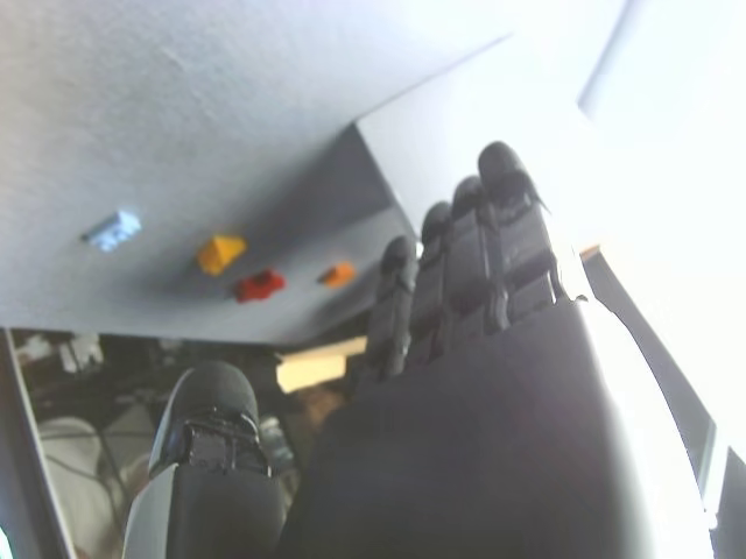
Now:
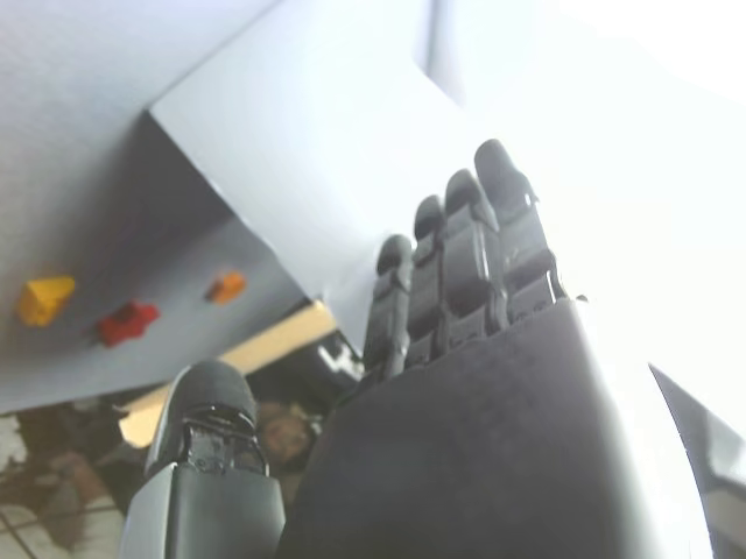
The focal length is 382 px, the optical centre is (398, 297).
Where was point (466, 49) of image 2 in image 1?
[620, 106]
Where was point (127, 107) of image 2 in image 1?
[342, 119]
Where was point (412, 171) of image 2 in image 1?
[570, 217]
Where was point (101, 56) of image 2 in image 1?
[343, 78]
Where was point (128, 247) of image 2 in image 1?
[290, 226]
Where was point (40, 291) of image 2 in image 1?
[222, 247]
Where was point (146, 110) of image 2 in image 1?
[353, 122]
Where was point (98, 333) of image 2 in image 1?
[236, 290]
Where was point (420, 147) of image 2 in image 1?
[582, 197]
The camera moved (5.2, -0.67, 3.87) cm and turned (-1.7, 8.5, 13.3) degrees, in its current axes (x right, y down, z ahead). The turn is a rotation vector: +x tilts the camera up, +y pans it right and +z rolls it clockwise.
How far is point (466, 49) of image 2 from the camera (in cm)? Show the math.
Match in image 1: (620, 106)
Lens distortion: small
With the camera's turn undone = (620, 106) rotated by (1.7, -8.5, -13.3) degrees = (506, 66)
Parallax in x = 506 - 466 = 40 px
Pixels from centre = 506 - 398 = 108 px
Depth = (focal length * move right - pixels from centre * move ahead) / parallax = (382 * 5.2 - 108 * 3.87) / 40 = (1986.4 - 417.96) / 40 = 1568.44 / 40 = 39.2 cm
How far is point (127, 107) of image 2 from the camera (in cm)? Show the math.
Match in image 1: (342, 119)
Lens distortion: small
With the camera's turn undone = (342, 119) rotated by (1.7, -8.5, -13.3) degrees = (238, 123)
Parallax in x = 238 - 127 = 111 px
Pixels from centre = 238 - 398 = -160 px
Depth = (focal length * move right - pixels from centre * move ahead) / parallax = (382 * 5.2 - (-160) * 3.87) / 111 = (1986.4 - (-619.2)) / 111 = 2605.6 / 111 = 23.5 cm
